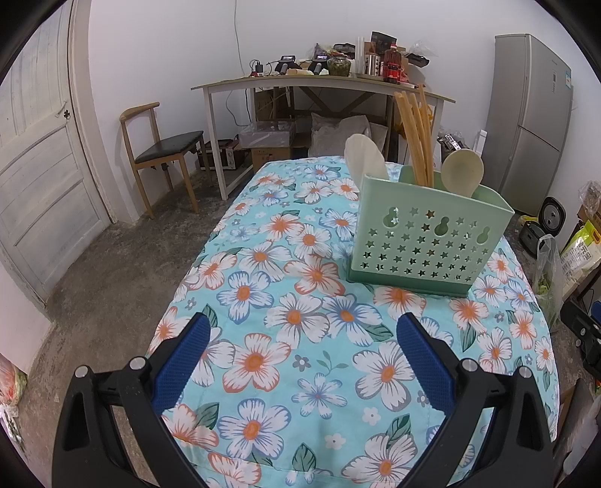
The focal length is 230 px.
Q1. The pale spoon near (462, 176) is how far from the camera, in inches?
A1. 7.9

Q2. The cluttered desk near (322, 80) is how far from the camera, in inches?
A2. 29.6

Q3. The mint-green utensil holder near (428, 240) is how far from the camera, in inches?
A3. 8.7

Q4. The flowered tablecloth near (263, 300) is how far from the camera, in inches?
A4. 10.0

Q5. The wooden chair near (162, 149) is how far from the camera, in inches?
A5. 40.5

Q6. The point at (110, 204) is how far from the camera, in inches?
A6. 44.4

